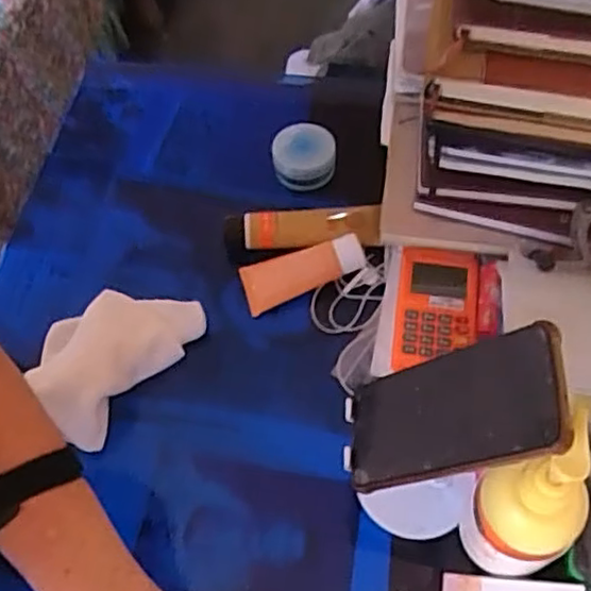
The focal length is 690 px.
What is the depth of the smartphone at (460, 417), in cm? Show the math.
Opposite edges: (352, 429), (566, 382)
True size across the view ≈ 13.4 cm
Size in the image = √((566 - 352)² + (429 - 382)²) = 219 px
Depth = focal length · true size / size in the image = 690 · 13.4 / 219 = 42.2 cm
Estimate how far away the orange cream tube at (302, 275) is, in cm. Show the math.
Opposite edges: (245, 293), (365, 255)
True size across the view ≈ 12.0 cm
Size in the image = √((365 - 245)² + (293 - 255)²) = 126 px
Depth = focal length · true size / size in the image = 690 · 12.0 / 126 = 65.7 cm
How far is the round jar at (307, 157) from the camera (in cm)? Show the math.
Opposite edges: (303, 122), (303, 192)
True size across the view ≈ 7.3 cm
Size in the image = 192 - 122 = 70 px
Depth = focal length · true size / size in the image = 690 · 7.3 / 70 = 72.0 cm
